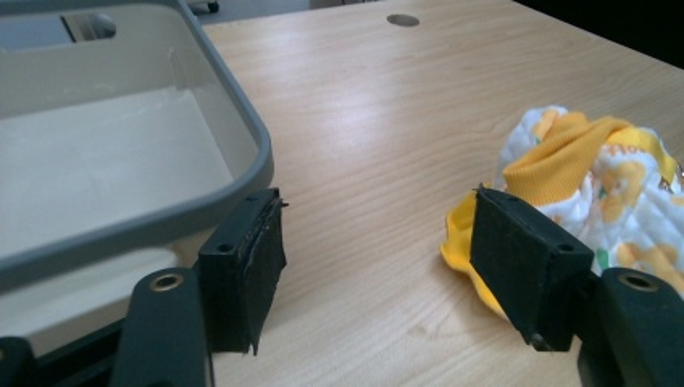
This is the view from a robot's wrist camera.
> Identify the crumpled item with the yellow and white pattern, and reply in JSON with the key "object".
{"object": "patterned fabric item"}
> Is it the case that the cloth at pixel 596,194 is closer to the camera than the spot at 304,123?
Yes.
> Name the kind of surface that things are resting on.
A light wood-grain tabletop.
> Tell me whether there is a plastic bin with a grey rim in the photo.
Yes, there is.
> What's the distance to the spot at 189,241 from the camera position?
Roughly 14.0 centimetres.
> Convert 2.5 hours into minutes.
2.5 hours is 150 minutes.
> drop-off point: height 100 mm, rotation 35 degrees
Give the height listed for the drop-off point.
100 mm
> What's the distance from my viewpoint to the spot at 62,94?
Roughly 30.9 centimetres.
